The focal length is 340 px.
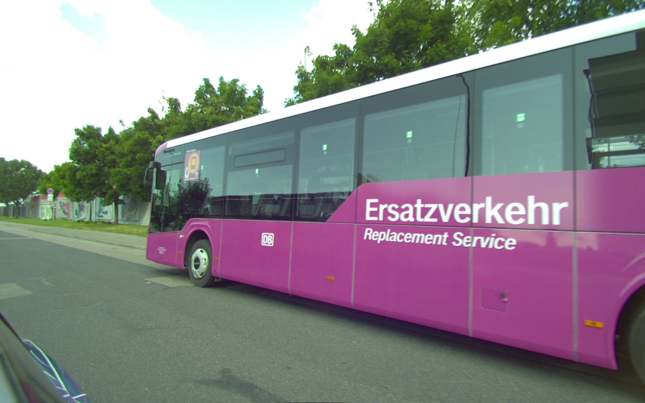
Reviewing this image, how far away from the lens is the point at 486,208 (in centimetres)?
338

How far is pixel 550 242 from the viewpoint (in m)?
2.99

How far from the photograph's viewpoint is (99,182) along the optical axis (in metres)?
28.0

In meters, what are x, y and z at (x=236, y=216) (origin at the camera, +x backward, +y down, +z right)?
(-7.32, 0.35, -1.76)

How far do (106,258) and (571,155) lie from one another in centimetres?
1243

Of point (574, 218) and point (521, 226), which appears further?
point (521, 226)

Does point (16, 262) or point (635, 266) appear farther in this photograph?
point (16, 262)

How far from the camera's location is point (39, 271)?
27.3 ft

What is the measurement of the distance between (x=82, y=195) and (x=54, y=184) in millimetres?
21619

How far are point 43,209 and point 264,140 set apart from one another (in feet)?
226

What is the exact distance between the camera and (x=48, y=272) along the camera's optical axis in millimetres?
8172

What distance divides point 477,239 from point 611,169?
1212 mm

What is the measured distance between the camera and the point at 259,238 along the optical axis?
558 cm

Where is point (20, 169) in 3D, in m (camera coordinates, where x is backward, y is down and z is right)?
(-57.96, -5.16, -51.42)

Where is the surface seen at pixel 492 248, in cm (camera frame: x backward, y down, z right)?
(-329, 46, 172)

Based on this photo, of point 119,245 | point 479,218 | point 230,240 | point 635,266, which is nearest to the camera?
point 635,266

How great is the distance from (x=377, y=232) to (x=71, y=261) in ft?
33.2

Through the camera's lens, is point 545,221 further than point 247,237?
No

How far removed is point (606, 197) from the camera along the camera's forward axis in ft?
9.16

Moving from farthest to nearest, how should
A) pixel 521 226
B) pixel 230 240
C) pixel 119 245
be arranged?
pixel 119 245 > pixel 230 240 > pixel 521 226

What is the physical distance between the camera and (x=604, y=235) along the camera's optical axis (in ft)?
9.09

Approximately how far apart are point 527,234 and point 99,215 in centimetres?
4489

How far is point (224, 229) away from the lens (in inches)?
247
